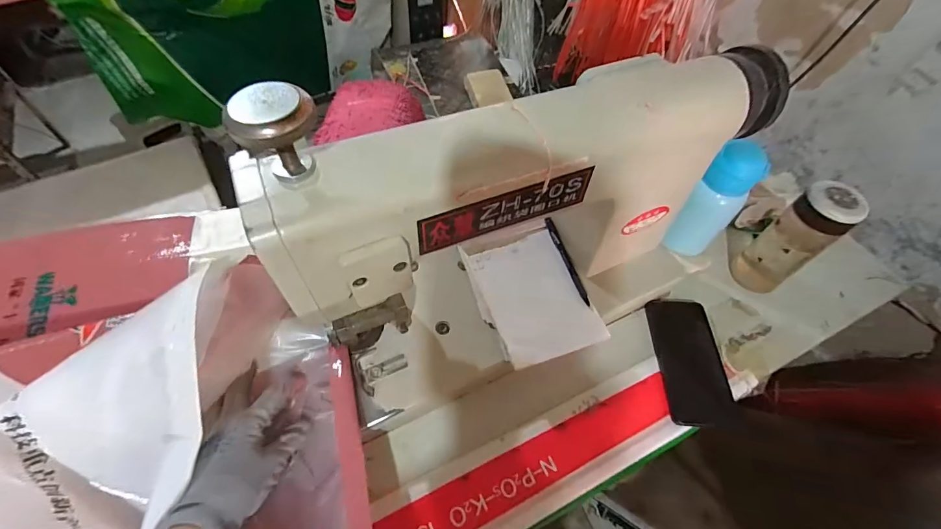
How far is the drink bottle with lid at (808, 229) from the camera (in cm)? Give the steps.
Edges: (736, 282), (854, 188)
True size ≈ 20.7 cm
Size in pixels = √((854 − 736)² + (282 − 188)²) = 151 px
Focal length ≈ 410 px
Depth = focal length × true size ÷ size in pixels = 410 × 20.7 ÷ 151 = 56.2 cm
